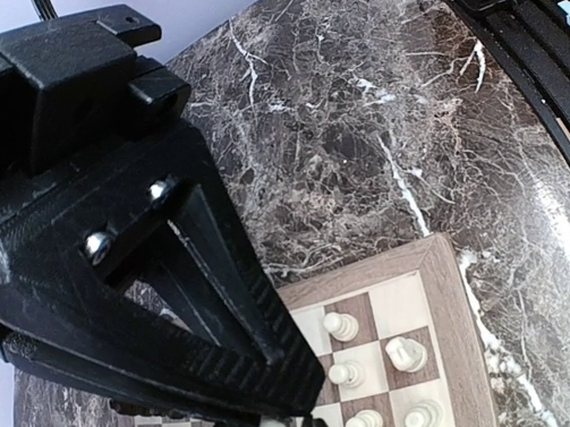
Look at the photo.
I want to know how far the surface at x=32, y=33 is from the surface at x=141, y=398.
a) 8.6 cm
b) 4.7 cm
a) 8.6 cm
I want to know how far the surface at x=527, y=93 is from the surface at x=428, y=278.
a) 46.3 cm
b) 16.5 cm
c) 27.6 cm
b) 16.5 cm
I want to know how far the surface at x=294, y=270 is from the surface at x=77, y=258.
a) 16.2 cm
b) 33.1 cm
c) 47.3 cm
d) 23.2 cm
d) 23.2 cm
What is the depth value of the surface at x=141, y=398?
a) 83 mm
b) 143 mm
a) 83 mm
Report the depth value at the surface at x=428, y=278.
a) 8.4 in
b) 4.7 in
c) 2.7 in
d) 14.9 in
a) 8.4 in
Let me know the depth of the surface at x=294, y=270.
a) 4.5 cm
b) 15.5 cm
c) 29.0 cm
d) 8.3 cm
c) 29.0 cm
